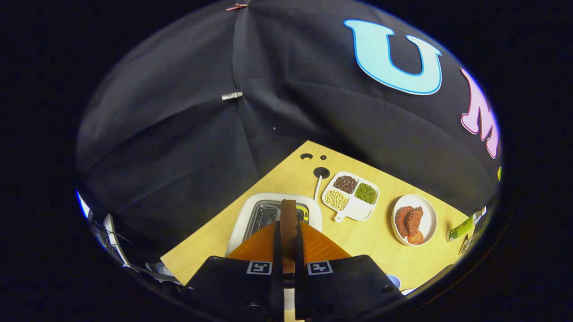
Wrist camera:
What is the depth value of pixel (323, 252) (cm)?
8.2

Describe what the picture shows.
A wide-angle view past a gripper shows a light wooden table with dishes of food on it, in front of a dark cloth backdrop with big colourful letters.

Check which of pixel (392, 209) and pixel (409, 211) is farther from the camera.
pixel (392, 209)

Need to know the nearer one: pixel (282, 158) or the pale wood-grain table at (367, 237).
pale wood-grain table at (367, 237)

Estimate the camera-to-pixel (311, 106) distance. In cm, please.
55.3

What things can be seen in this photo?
A gripper, a wooden table, a divided white dish of small beans or grains, a white bowl of reddish-brown food, a black spoon-like utensil, a white-rimmed tray, a green item, a dark cloth backdrop and large colourful letters.

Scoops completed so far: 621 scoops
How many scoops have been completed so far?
So far, 621 scoops have been completed.

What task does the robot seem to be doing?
Handling or serving food

